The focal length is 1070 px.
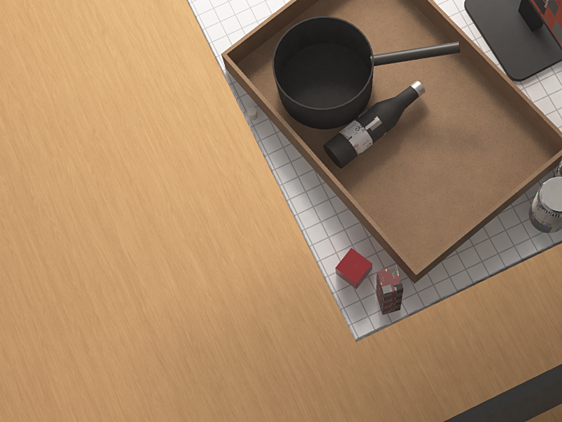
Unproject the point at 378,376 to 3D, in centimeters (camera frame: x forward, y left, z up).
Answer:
(295.1, -27.1, -45.7)

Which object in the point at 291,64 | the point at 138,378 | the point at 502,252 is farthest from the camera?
the point at 138,378

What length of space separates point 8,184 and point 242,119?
72.5 cm

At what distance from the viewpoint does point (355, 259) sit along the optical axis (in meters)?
2.05

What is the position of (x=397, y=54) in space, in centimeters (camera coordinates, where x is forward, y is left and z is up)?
(208.0, -22.8, 30.5)

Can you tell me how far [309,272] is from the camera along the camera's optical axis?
120.07 inches

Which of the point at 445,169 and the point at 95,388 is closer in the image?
the point at 445,169

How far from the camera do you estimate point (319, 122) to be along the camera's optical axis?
2138 mm

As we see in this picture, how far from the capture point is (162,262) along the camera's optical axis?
309.2 centimetres

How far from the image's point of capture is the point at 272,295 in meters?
3.04

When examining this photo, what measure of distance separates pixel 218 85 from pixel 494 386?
1.20 meters

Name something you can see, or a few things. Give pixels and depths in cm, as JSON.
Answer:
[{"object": "box", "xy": [389, 290], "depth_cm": 188.0}, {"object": "bottle", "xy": [370, 126], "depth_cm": 211.1}]

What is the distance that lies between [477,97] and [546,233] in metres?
0.31

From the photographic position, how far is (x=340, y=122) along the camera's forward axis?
2.16 metres

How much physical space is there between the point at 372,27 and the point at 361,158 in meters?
0.29

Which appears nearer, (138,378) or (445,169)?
(445,169)

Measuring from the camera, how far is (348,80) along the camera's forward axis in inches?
86.68

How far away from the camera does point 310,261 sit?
3058 mm
